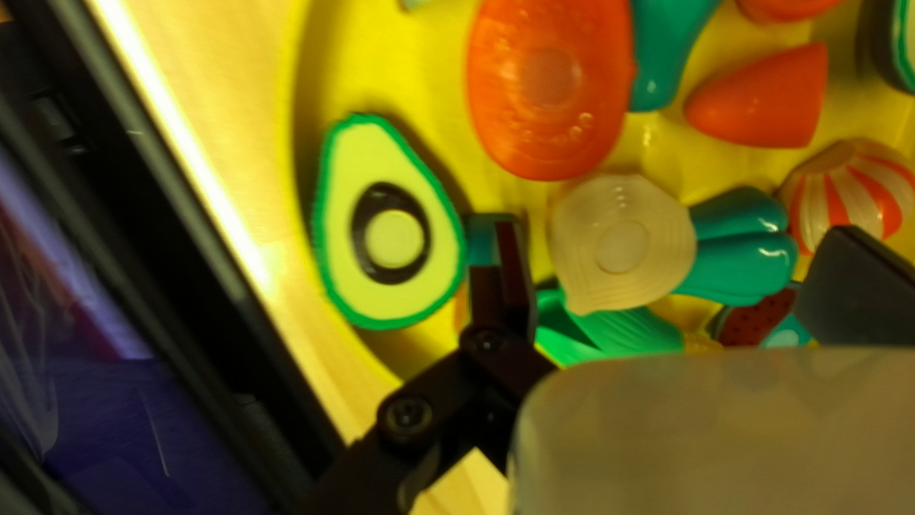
Seen from the camera, the offset of the beige slice @ (625, 239) from the red-orange slice @ (548, 86) is 1.2 inches to the right, 1.6 inches down and 1.1 inches forward.
If the striped ball were picked up and set down at the red-orange slice @ (548, 86), it would have traveled across the image to the left.
Vertical direction in the photo, the red-orange slice @ (548, 86) to the striped ball: down.
